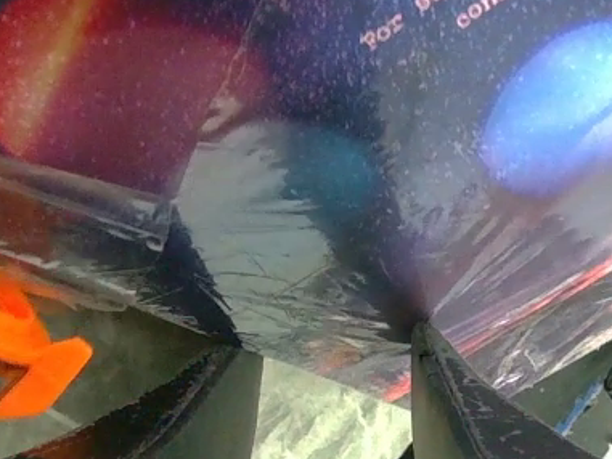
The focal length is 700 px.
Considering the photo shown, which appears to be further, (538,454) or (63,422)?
(63,422)

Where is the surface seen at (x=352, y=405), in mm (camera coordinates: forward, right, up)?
(182, 13, -47)

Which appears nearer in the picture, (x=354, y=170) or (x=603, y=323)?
(x=354, y=170)

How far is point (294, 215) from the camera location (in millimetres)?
105

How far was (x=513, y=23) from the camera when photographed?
0.285 feet

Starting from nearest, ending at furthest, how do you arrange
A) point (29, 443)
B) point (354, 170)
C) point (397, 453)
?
point (354, 170), point (29, 443), point (397, 453)

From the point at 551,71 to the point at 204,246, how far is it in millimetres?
56

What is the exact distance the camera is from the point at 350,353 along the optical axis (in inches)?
5.58

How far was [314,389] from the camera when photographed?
0.169m

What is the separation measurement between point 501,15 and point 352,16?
1.9 centimetres

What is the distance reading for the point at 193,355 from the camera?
0.473 ft

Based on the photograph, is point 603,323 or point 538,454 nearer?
point 538,454

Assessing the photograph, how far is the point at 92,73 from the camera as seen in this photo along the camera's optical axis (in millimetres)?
83

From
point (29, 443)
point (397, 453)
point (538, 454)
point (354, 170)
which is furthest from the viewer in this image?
point (397, 453)

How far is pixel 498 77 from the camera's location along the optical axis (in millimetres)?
93

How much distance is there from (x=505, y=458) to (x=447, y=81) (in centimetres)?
4.8

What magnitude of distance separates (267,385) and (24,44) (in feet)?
0.329

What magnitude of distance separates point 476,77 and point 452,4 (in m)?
0.012

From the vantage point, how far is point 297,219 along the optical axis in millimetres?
106

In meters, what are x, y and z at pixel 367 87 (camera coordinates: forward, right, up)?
(0.090, 0.008, 0.018)

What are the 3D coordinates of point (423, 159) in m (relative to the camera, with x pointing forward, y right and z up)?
(0.101, 0.017, 0.010)

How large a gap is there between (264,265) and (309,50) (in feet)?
0.130

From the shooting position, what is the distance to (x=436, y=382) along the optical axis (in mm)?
102
